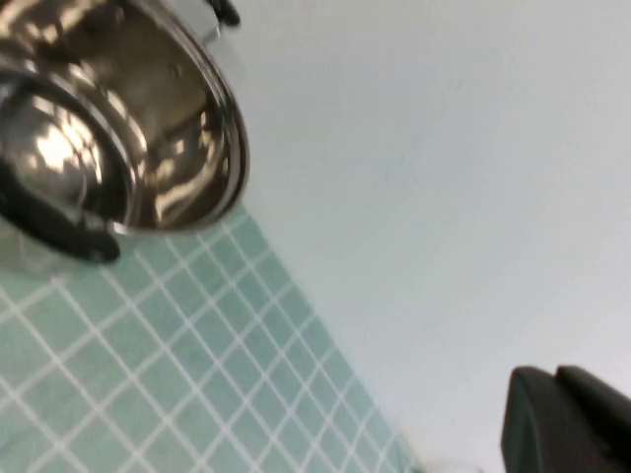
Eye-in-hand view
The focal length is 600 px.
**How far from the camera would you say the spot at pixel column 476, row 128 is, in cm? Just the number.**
50.0

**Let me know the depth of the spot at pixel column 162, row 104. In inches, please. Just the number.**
19.8

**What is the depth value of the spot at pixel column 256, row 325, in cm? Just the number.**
59.9

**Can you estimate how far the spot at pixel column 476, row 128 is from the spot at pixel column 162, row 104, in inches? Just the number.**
10.3

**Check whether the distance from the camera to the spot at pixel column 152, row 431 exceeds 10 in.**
Yep

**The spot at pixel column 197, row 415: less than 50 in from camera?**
Yep

